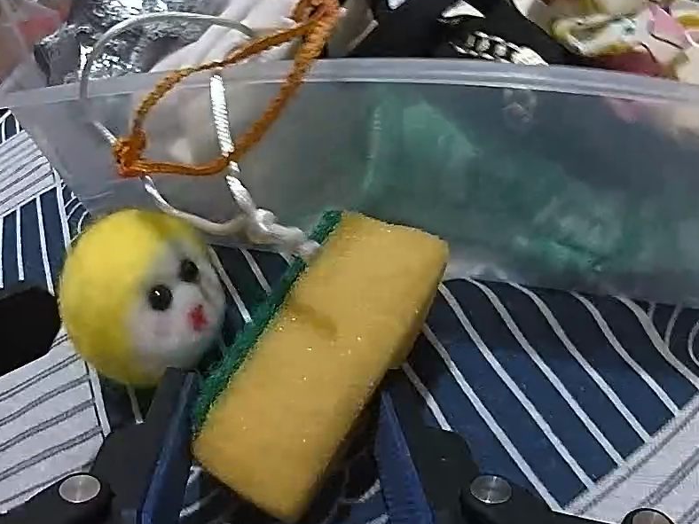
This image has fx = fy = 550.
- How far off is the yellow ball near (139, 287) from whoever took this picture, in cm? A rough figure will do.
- It's roughly 13 cm from the lens.
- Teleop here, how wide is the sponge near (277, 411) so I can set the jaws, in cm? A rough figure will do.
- I'd put it at 3 cm.
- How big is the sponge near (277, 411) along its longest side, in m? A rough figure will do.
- around 0.06 m
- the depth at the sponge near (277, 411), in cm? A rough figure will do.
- 11 cm from the camera.
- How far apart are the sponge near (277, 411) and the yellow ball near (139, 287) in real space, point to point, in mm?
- They're about 48 mm apart.
